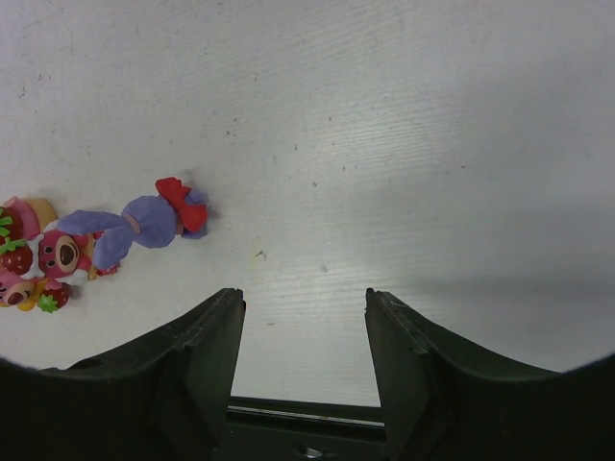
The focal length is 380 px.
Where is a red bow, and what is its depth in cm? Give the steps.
Location: (193, 215)
Opposite edges: (166, 177), (202, 227)
Size in pixels = sqrt((202 - 166)^2 + (227 - 177)^2) = 62 px
Real size: about 4.2 cm
Depth = focal length * real size / size in pixels = 380 * 4.2 / 62 = 25.7 cm
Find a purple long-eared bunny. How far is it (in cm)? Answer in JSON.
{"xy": [150, 221], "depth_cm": 22.8}
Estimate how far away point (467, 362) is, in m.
0.07
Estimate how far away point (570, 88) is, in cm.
18.4
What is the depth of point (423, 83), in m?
0.21
